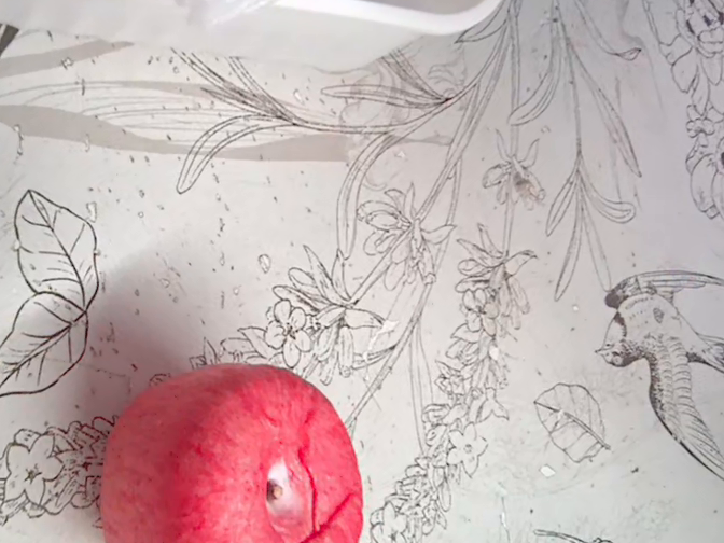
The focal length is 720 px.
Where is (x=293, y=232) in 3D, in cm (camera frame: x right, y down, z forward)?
(-3.0, -1.5, 29.0)

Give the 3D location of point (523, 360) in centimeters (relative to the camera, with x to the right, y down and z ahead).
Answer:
(6.7, 3.8, 35.6)

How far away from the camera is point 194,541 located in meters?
0.174

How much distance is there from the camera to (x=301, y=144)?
299 millimetres

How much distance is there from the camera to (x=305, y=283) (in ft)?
0.950

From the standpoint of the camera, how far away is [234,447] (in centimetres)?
18.3

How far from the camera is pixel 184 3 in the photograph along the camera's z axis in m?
0.181

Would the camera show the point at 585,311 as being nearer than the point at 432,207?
No

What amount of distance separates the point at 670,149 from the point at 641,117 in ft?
0.084

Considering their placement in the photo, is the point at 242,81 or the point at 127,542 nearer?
the point at 127,542

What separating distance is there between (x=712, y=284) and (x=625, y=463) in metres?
0.123

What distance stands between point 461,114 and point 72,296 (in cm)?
20.6

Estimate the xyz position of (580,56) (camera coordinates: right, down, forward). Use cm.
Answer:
(10.8, -10.6, 42.0)

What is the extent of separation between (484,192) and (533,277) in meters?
0.045

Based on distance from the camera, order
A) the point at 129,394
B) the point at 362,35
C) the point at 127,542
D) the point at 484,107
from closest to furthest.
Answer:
the point at 127,542
the point at 129,394
the point at 362,35
the point at 484,107

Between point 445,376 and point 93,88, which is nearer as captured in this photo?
point 93,88

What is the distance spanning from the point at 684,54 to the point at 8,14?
39.7cm

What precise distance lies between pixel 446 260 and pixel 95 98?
0.167 metres

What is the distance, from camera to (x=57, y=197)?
232mm

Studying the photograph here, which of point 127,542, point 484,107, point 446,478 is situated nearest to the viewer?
point 127,542

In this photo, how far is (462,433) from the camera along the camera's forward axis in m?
0.326

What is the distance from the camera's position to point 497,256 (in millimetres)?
357

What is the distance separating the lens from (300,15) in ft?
0.775
